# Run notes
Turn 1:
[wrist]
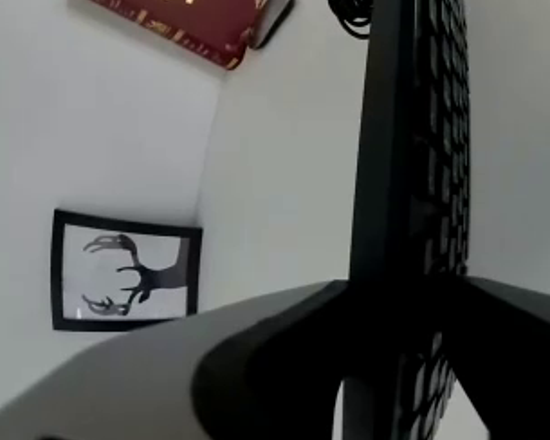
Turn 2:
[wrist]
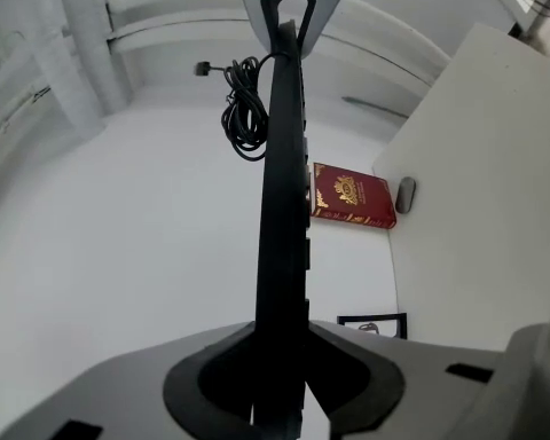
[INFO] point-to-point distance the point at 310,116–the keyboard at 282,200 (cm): 82
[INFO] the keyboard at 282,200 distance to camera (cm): 10
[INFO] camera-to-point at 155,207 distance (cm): 43
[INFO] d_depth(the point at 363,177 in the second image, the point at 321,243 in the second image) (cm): 7
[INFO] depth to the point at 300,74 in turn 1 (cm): 29
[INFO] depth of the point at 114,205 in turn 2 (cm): 41
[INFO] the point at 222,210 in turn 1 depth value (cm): 40
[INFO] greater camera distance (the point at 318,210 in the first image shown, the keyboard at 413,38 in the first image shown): point at 318,210 in the first image shown
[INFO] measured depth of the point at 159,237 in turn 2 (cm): 40
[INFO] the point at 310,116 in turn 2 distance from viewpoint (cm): 75
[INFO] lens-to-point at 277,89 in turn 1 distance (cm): 33
